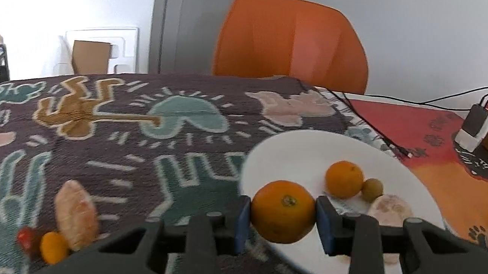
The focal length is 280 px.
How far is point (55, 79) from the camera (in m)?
0.34
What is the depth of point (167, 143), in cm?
29.9
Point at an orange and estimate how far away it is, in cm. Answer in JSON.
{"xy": [283, 209], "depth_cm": 12.8}
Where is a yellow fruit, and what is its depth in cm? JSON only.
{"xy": [373, 186], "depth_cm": 28.3}
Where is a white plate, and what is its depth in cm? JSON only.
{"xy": [299, 157], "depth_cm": 30.5}
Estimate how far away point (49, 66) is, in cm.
104.5
